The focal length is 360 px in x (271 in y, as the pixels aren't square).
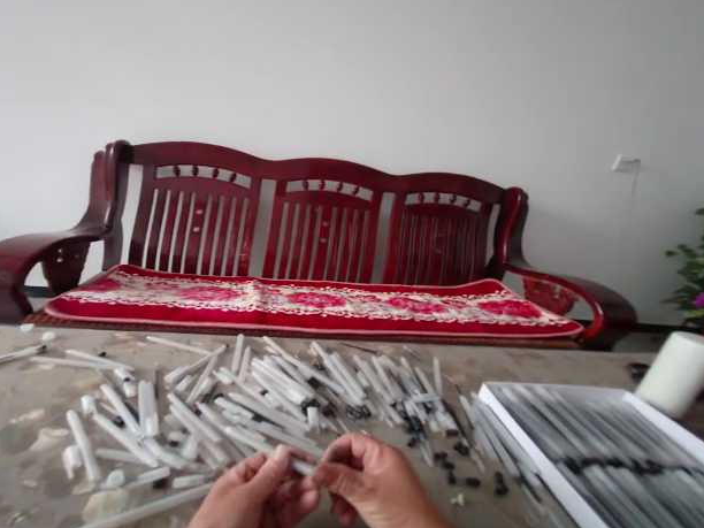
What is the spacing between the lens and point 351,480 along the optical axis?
320 millimetres

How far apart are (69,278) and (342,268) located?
3.043ft

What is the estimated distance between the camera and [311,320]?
3.354 ft

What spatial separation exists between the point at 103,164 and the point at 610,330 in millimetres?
1812

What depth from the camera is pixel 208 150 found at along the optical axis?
128.9 centimetres

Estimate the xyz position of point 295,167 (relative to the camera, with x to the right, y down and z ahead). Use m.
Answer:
(-0.222, -0.503, 1.361)

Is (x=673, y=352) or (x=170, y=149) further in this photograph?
(x=170, y=149)

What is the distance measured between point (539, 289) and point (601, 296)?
0.271 meters

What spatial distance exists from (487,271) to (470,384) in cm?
117.2

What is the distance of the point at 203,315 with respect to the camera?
0.950 metres

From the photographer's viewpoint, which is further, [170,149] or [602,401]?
[170,149]

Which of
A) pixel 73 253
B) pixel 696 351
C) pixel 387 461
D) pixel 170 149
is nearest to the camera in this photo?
pixel 387 461

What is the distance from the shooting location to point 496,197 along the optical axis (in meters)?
1.652

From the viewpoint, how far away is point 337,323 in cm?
103.5

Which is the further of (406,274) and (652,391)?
(406,274)

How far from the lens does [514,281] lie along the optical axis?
161.6 cm

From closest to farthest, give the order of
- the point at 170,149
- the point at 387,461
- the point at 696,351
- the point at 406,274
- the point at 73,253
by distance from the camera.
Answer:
the point at 387,461
the point at 696,351
the point at 73,253
the point at 170,149
the point at 406,274

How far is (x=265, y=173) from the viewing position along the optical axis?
1.348 metres

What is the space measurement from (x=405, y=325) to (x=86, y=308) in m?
0.860

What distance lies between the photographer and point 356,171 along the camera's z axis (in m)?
1.423

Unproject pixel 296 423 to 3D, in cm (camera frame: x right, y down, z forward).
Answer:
(-7.2, 26.5, 47.7)

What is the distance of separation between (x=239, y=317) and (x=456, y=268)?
1029mm

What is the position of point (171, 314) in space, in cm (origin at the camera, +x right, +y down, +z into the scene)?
(-47.6, 17.5, 92.9)
